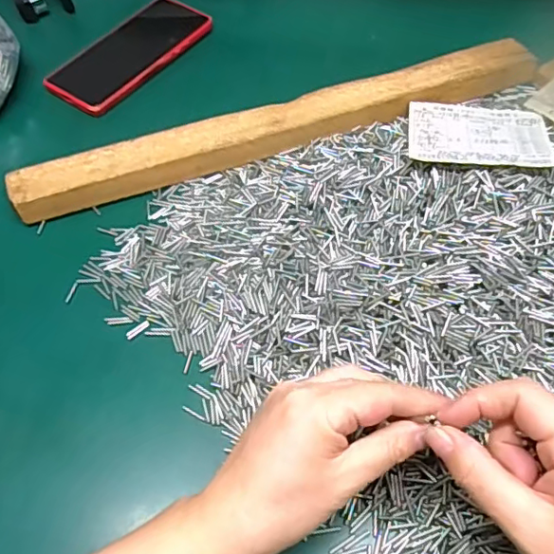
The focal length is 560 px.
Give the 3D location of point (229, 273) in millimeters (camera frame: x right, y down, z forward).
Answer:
(-35, -2, 409)

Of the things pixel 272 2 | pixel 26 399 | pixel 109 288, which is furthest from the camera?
pixel 272 2

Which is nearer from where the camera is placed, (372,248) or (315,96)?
(372,248)

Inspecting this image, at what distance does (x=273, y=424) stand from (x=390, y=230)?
0.695 ft

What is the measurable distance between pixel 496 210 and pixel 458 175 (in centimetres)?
3.9

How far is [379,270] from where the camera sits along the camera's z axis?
0.394 metres

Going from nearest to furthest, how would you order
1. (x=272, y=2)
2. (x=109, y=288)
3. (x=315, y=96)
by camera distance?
1. (x=109, y=288)
2. (x=315, y=96)
3. (x=272, y=2)

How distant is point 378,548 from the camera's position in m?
0.308

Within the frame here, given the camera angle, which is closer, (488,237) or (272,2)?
(488,237)

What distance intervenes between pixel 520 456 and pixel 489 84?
1.168ft

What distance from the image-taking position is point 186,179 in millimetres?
469

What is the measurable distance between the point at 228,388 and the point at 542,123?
33.0cm

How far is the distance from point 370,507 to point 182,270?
0.689 feet

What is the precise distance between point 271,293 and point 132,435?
129 millimetres

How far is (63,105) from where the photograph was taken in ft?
1.778

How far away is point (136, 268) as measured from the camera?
1.394 feet

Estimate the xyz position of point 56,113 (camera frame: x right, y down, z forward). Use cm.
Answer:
(-20.9, -15.5, 54.7)

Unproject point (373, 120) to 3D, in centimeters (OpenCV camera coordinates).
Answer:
(8.1, -13.2, 47.7)

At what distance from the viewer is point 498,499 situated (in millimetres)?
238

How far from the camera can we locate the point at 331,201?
16.97 inches

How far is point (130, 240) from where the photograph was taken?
0.438 meters

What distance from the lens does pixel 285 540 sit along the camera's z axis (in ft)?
0.823

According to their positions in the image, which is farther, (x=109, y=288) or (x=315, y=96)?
(x=315, y=96)
